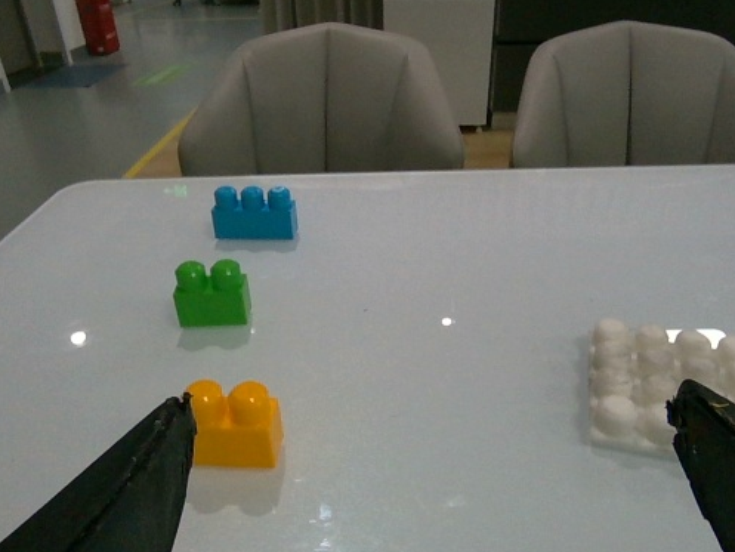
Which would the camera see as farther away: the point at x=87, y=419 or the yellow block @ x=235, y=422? The point at x=87, y=419 is further away.
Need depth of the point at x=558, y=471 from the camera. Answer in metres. Its depth is about 0.407 m.
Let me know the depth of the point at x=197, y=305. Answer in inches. Its depth is about 21.5 in.
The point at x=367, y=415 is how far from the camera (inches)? It's about 18.0 in away.
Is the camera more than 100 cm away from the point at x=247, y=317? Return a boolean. False
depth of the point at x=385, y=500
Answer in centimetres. Estimated at 39.0 cm.
